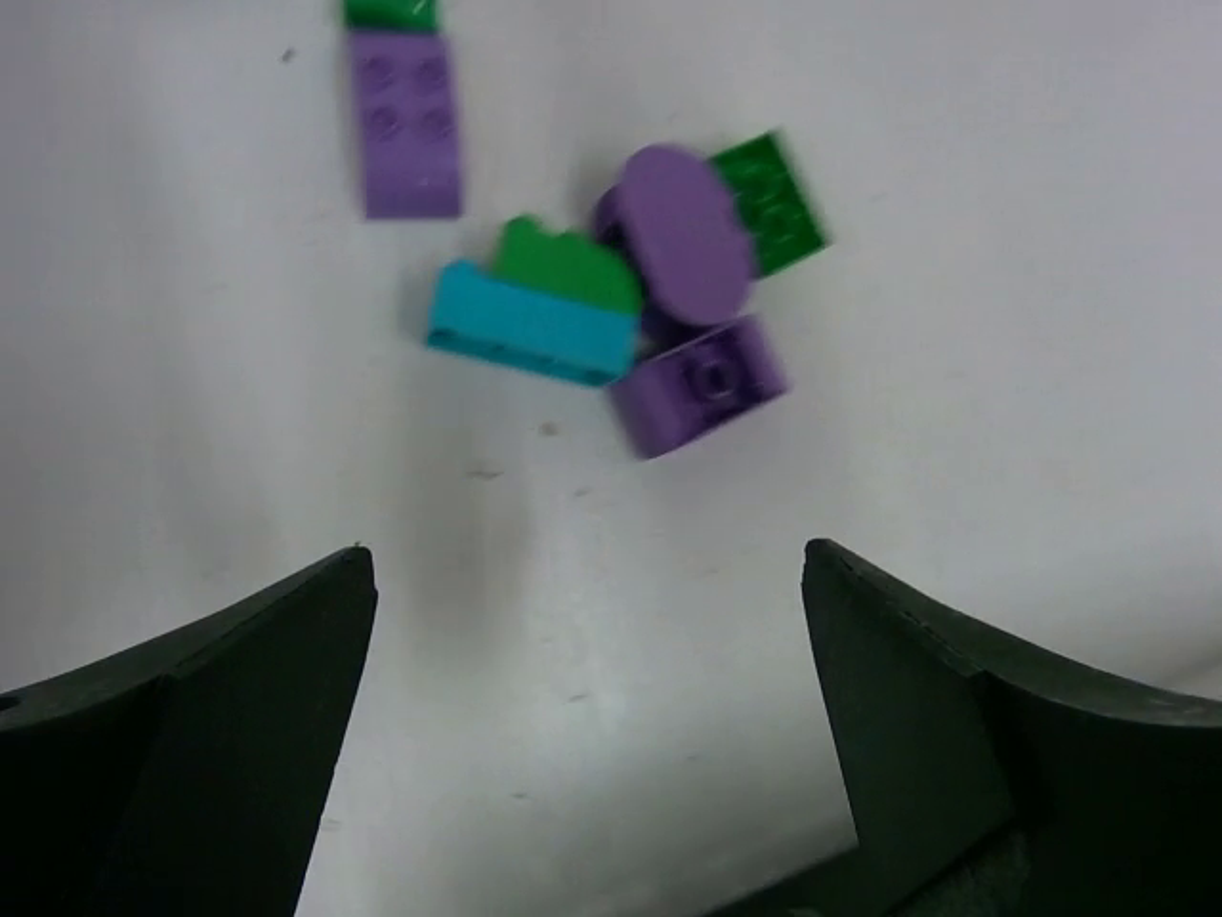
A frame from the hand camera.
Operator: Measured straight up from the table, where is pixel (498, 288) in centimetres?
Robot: 3.1 centimeters.
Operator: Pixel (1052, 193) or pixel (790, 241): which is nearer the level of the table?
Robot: Pixel (1052, 193).
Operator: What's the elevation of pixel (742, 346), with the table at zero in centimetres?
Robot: 2.2 centimeters.
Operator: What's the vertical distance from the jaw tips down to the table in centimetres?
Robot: 11.2 centimeters.
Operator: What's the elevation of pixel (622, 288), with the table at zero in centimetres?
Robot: 3.2 centimeters.
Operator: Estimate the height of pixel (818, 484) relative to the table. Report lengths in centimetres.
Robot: 0.0 centimeters.
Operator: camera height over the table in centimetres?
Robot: 25.6 centimeters.
